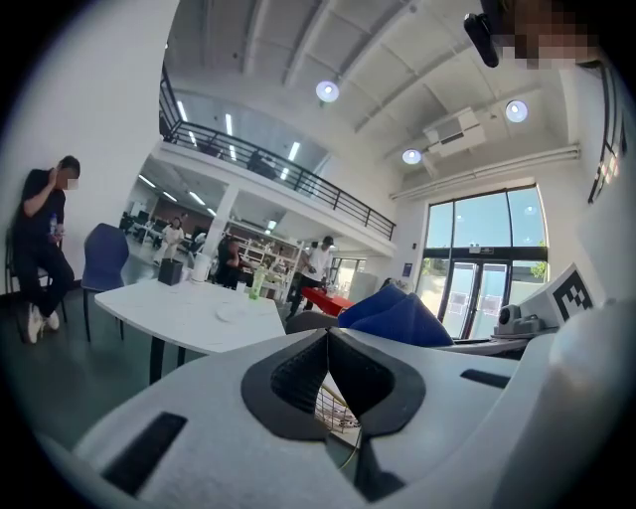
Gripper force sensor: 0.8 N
Of the point at (330, 124) and the point at (461, 218), which lies nearer to the camera?

point at (461, 218)

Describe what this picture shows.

A wide fisheye view, with dark gripper jaws at the bottom, of a bright, high-ceilinged room with a white table, chairs, several people and an upper level behind a railing.

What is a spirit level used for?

A spirit level is used to check whether a surface is perfectly horizontal or vertical.

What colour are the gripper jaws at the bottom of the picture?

Black

Tell me how far it is between the point at (461, 218) and the point located at (232, 310). Answer in m. Number only.

5.56

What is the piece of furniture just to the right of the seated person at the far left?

It is a chair.

For the log: distance between the point at (262, 137) and the point at (408, 283)? Answer in m. Number only.

7.79

Which one is farther, camera-wise: the point located at (232, 310) or the point at (218, 226)?

point at (218, 226)

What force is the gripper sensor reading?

The gripper force sensor reads 0.8 N.

